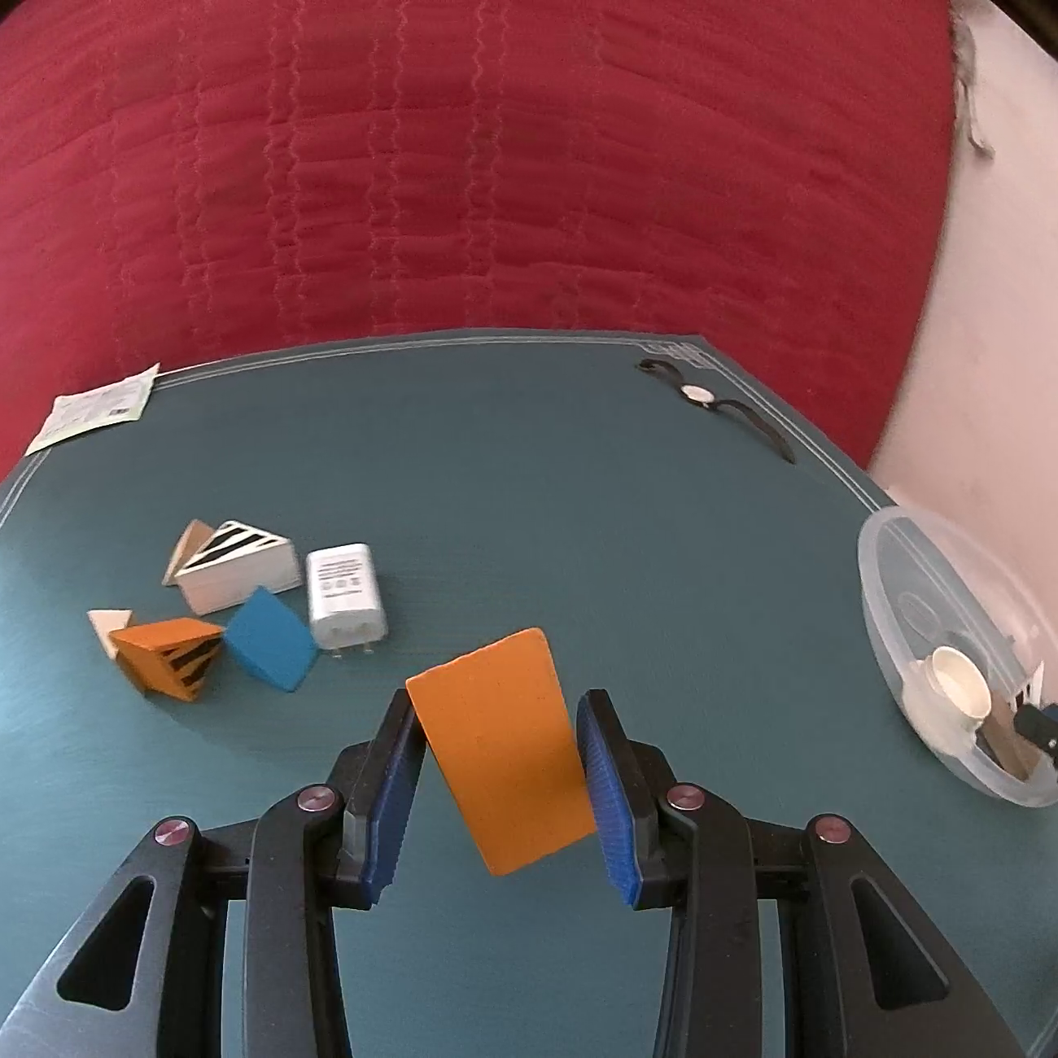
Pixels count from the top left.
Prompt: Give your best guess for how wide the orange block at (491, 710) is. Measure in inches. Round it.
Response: 1 inch

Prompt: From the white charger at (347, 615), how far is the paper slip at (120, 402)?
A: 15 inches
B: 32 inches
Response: A

